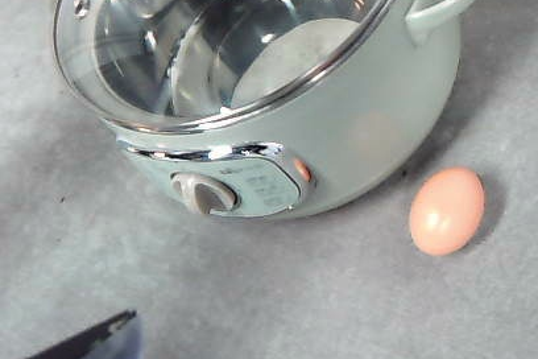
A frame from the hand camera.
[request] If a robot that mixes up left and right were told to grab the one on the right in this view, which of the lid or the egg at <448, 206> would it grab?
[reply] The lid.
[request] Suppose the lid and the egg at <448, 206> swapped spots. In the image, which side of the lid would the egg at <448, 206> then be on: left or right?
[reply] Left.
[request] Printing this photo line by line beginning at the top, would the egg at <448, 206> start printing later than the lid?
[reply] Yes.
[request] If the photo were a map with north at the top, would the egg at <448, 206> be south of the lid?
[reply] Yes.
